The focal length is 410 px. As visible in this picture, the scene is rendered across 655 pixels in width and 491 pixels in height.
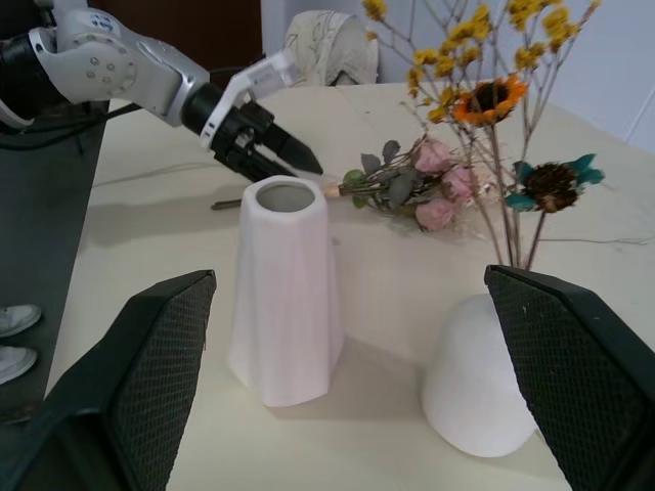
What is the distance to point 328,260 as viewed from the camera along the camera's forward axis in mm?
209

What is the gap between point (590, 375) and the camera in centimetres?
6.4

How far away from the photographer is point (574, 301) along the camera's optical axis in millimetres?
72

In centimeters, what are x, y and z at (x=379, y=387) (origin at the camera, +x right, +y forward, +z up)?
(4.2, 28.1, -10.1)

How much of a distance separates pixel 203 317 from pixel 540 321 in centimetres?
7.2

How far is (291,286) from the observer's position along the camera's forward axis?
200mm

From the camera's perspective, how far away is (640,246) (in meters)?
0.42

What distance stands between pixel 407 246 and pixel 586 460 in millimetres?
352

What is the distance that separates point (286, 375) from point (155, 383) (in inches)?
6.98

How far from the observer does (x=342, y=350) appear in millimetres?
303

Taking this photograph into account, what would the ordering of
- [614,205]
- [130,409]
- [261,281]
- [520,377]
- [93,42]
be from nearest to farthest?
[130,409] → [520,377] → [261,281] → [93,42] → [614,205]

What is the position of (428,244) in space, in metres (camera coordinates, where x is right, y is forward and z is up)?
(0.112, 0.414, -0.001)

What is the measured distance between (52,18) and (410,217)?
37.1cm

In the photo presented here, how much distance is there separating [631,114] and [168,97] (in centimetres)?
69.2

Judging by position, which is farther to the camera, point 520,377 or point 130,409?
point 520,377

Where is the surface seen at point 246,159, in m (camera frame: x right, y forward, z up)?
(-0.066, 0.361, 0.076)

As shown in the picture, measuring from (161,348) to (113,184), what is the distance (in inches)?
18.30

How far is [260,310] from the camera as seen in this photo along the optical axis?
213 millimetres

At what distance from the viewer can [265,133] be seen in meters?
0.37

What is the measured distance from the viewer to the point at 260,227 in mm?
187

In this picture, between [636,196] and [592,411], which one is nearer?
[592,411]

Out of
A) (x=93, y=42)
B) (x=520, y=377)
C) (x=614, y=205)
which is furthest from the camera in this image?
(x=614, y=205)

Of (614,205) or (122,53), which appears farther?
(614,205)
